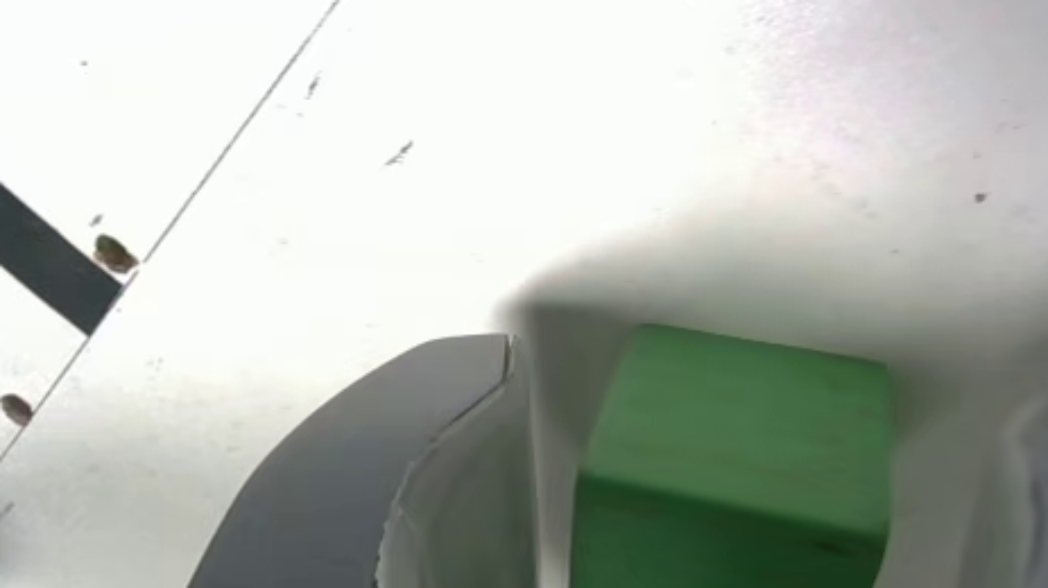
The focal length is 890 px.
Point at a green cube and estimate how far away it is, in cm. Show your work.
Location: (734, 516)
Edges: (575, 491), (885, 542)
Apparent span = √((885 - 575)² + (542 - 491)²) = 314 px
Actual span ≈ 3.8 cm
Depth = focal length × actual span / apparent span = 890 × 3.8 / 314 = 10.8 cm
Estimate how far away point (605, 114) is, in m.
0.126
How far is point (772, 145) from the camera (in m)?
0.121
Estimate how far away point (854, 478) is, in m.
0.113
